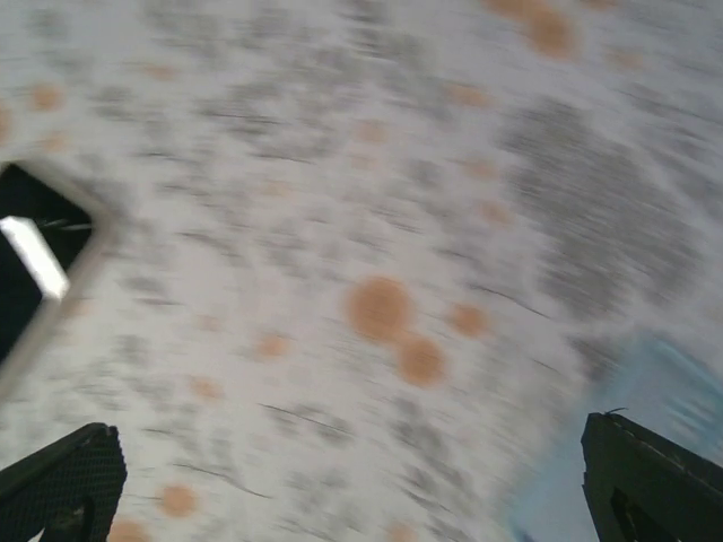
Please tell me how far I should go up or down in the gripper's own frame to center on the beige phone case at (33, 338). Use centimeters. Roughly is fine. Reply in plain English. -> The gripper's vertical error to the beige phone case at (33, 338), expressed in its own frame, is 8 centimetres down.
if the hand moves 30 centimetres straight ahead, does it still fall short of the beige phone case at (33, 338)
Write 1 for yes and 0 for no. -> 0
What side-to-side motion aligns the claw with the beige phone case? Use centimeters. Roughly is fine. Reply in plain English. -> The sideways correction needed to align the end effector with the beige phone case is 19 centimetres left.
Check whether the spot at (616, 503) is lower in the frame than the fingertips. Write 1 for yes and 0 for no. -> 1.
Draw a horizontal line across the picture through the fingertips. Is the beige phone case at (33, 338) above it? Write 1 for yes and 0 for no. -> 1.
